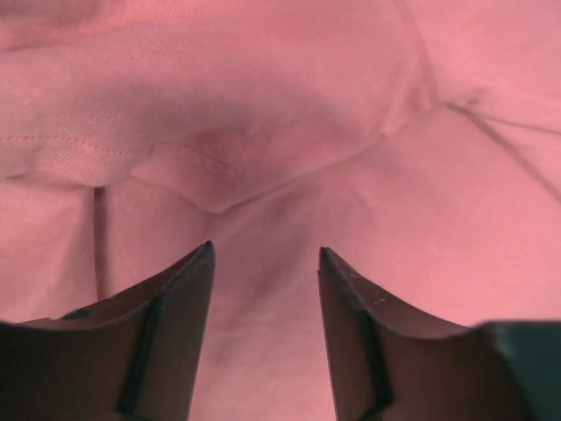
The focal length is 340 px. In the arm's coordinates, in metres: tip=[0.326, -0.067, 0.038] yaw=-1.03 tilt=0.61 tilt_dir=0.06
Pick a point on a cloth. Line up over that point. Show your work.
Cloth: pixel (384, 132)
Where the gripper would land: (250, 228)
Error right in the picture ≈ 0.071 m
Error up in the picture ≈ 0.047 m
Picture right, in the arm's axes = (cos(yaw), sin(yaw)) = (cos(-1.03), sin(-1.03)) = (0.515, -0.857)
Picture up, in the arm's axes = (-sin(yaw), cos(yaw)) = (0.857, 0.515)
Move = error right * picture right + error up * picture up = 0.071 * (0.515, -0.857) + 0.047 * (0.857, 0.515) = (0.077, -0.037) m
Target = tip + move = (0.326, -0.067) + (0.077, -0.037) = (0.403, -0.104) m
Distance to move = sqrt(0.077^2 + (-0.037)^2) = 0.085 m
Lined up before moving (within 0.02 m)? 0.085 >= 0.02, so no
